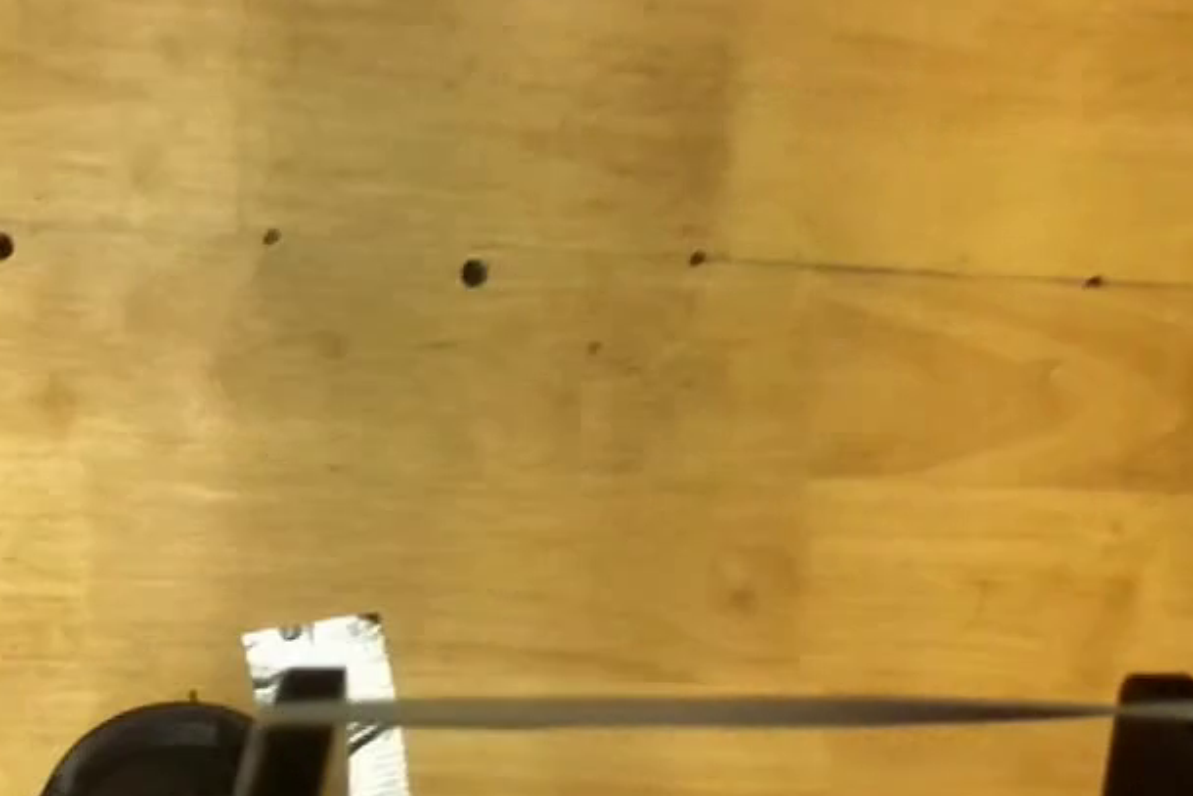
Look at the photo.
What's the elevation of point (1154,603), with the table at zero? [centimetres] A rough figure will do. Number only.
0
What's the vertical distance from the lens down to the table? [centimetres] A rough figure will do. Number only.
49
